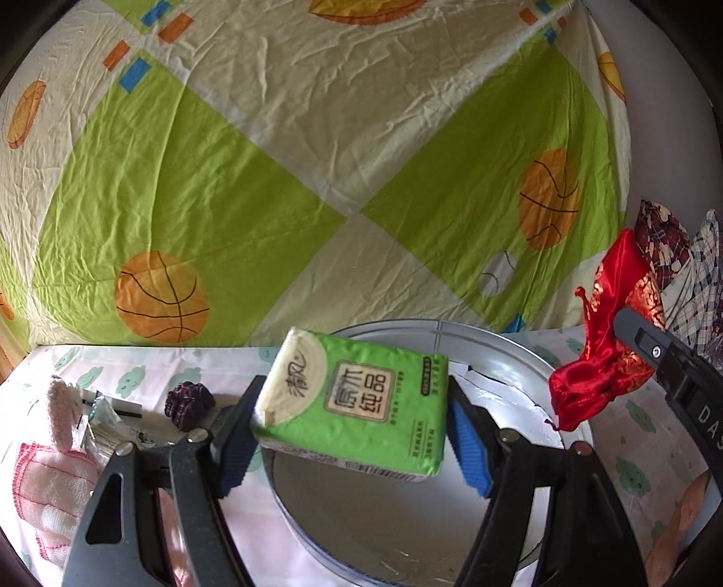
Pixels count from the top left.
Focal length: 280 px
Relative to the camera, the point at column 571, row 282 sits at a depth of 37.7 centimetres.
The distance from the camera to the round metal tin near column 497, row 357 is 28.0 centimetres.
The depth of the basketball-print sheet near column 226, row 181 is 23.7 centimetres.
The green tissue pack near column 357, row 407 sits 9.1 centimetres from the camera.
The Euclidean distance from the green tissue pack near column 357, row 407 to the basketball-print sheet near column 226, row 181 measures 25.4 centimetres.
